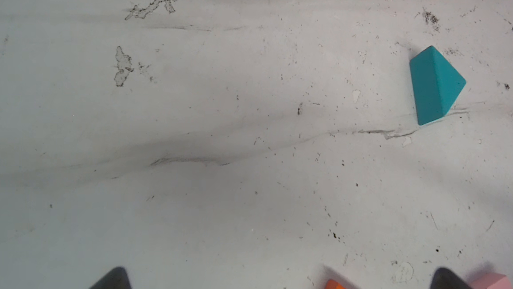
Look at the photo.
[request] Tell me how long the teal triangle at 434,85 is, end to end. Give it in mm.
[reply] Approximately 55 millimeters
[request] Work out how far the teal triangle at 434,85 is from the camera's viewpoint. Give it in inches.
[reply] Approximately 9.5 inches
